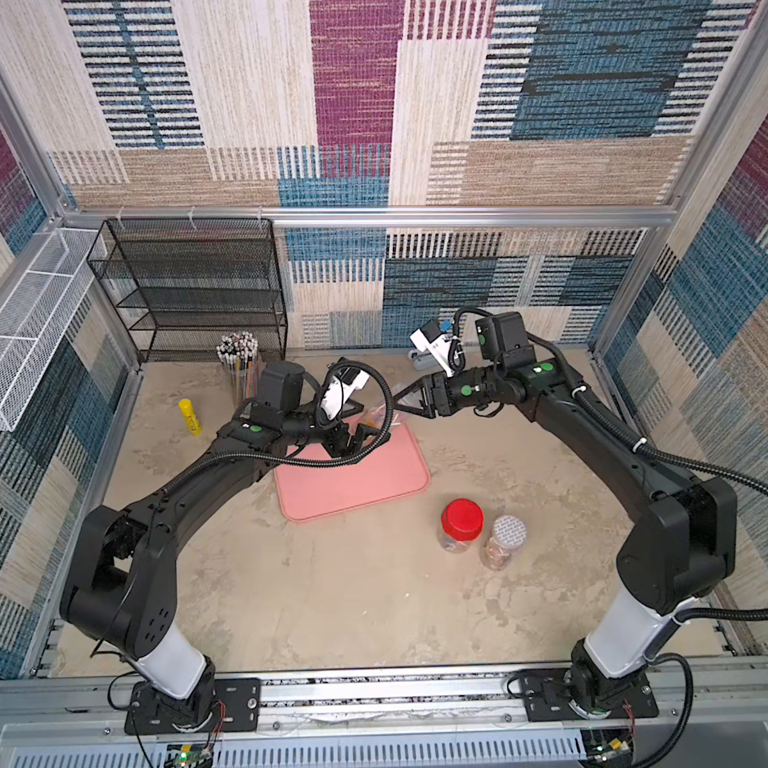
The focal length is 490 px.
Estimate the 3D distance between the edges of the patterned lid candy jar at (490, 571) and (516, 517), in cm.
13.7
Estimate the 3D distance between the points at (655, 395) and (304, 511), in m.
0.80
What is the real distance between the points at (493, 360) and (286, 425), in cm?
31.8
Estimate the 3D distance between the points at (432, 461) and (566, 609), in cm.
36.1
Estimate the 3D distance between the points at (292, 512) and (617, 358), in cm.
87.8
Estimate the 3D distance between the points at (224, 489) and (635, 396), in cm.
99.9
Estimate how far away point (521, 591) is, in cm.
86.3
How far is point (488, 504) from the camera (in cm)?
96.8
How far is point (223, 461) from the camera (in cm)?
57.9
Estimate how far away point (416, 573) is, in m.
0.88
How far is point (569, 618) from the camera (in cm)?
83.3
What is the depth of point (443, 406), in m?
0.72
